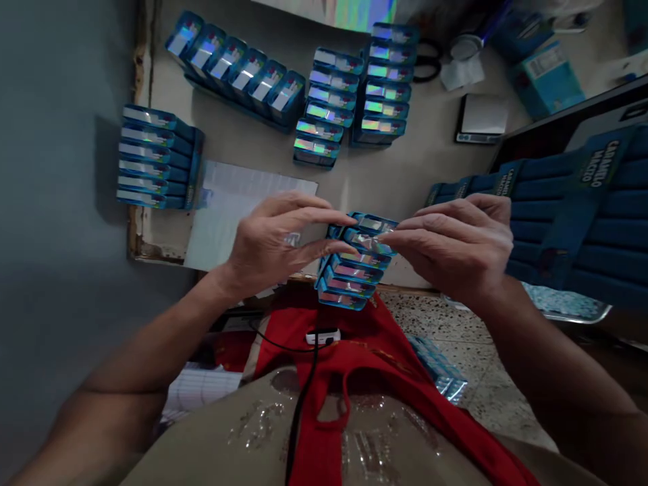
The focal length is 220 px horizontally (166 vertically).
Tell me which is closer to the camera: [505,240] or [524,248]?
[505,240]

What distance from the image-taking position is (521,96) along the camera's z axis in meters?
0.49

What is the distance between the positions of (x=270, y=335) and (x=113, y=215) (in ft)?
1.55

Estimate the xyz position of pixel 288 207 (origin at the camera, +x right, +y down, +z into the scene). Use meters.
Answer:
(-0.030, -0.039, 0.181)

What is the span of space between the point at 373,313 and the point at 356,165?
472mm

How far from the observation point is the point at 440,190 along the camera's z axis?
49.5cm

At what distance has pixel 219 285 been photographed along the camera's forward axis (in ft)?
0.64

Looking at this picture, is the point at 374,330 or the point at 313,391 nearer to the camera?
the point at 313,391

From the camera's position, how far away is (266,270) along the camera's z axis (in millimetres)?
181

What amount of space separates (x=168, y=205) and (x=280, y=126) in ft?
0.99

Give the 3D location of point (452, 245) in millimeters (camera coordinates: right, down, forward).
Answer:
(94, 3, 160)

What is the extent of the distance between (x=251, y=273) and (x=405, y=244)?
0.13 m

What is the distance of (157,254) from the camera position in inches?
20.11

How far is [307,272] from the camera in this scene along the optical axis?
1.812ft

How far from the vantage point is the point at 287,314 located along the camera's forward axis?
0.59 metres

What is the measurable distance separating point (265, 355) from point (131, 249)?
1.439 ft

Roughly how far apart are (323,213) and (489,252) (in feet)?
0.41

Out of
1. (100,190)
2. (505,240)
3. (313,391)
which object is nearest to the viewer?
(505,240)

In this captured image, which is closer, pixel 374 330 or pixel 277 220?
pixel 277 220

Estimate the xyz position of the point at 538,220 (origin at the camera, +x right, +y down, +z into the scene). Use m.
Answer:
(0.263, -0.036, 0.271)

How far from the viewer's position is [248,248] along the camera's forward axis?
0.17 metres

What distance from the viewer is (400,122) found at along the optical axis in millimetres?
399

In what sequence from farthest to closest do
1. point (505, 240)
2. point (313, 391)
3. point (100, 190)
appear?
point (100, 190), point (313, 391), point (505, 240)
